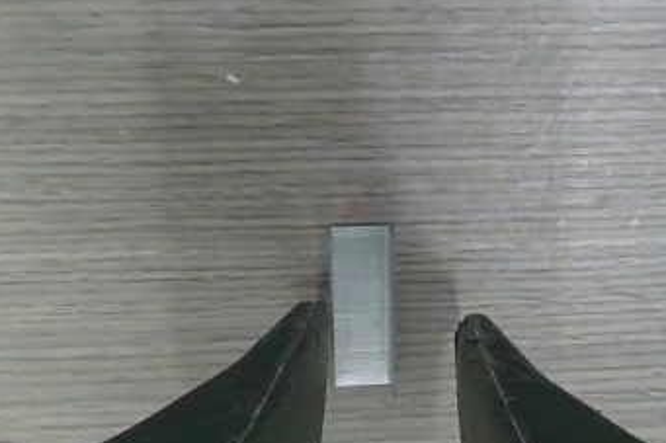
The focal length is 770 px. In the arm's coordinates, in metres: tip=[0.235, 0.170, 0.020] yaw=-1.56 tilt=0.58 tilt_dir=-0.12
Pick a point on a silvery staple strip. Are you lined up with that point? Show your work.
Silvery staple strip: at (364, 344)
Where the gripper would land: (386, 311)
Gap right in the image ≈ -0.004 m
Gap up in the image ≈ -0.007 m
Image right, in the arm's axes = (cos(yaw), sin(yaw)) = (cos(-1.56), sin(-1.56)) = (0.011, -1.000)
Image up, in the arm's axes = (-sin(yaw), cos(yaw)) = (1.000, 0.011)
Move = gap right × image right + gap up × image up = -0.004 × (0.011, -1.000) + (-0.007) × (1.000, 0.011) = (-0.007, 0.004) m
Goal = tip + move = (0.235, 0.170) + (-0.007, 0.004) = (0.228, 0.174) m
Length of the move = √((-0.007)² + 0.004²) = 0.008 m
Lined up (within 0.02 m)? 0.008 < 0.02, so yes
